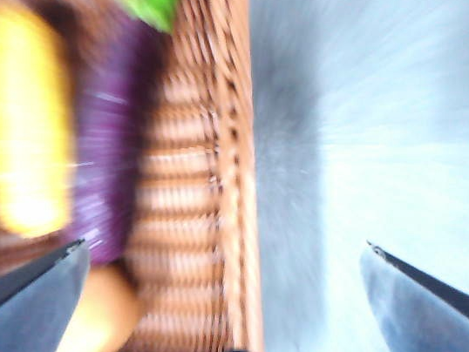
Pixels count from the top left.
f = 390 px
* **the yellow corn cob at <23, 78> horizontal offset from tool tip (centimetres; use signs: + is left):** 11.5
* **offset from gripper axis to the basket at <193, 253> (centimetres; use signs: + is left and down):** (2.4, 6.2)
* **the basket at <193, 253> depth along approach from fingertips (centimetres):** 9.4
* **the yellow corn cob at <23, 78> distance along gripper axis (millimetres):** 108
